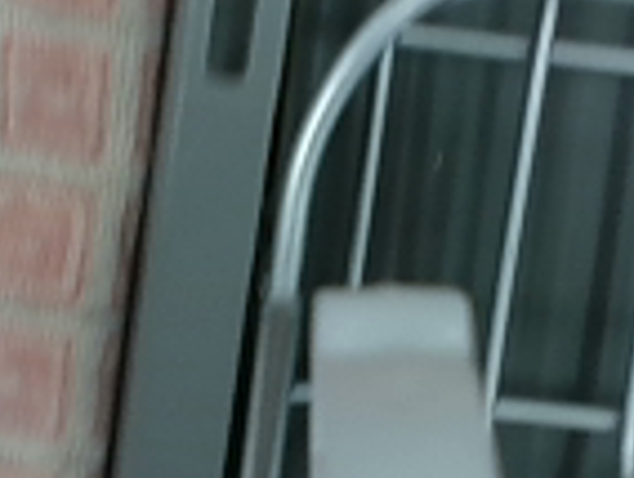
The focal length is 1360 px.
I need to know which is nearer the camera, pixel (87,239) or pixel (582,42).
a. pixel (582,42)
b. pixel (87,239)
b.
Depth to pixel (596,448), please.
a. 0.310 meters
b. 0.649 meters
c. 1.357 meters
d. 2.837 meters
a.
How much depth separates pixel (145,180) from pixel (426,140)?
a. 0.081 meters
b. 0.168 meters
a.
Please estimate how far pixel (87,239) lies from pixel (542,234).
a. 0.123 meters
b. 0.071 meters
a.
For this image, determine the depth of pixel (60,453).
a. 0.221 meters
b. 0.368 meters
a.
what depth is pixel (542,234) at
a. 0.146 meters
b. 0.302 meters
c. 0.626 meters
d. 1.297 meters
b.
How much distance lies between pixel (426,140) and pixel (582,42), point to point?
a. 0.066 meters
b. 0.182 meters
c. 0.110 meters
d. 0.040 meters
d.
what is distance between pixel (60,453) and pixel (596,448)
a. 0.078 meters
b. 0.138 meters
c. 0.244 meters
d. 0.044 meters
b.
